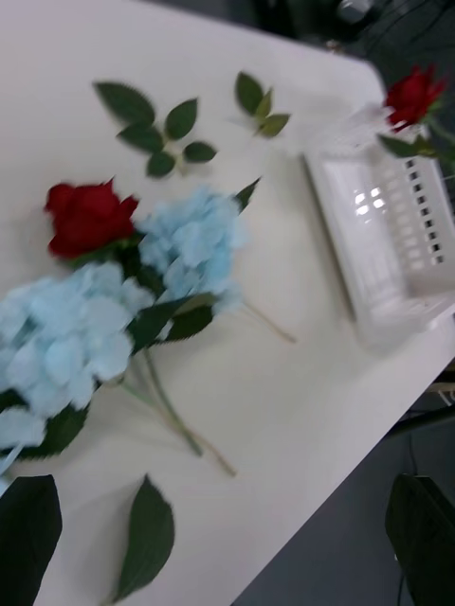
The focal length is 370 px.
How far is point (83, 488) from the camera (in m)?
0.337
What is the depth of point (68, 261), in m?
0.363
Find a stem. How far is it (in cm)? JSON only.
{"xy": [166, 402], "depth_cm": 39.9}
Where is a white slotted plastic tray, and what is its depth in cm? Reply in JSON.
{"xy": [393, 239], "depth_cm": 77.1}
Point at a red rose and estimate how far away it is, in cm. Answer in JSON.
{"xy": [82, 220], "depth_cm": 32.7}
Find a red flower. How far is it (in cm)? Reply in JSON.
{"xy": [409, 99], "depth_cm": 55.5}
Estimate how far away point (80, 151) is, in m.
0.394
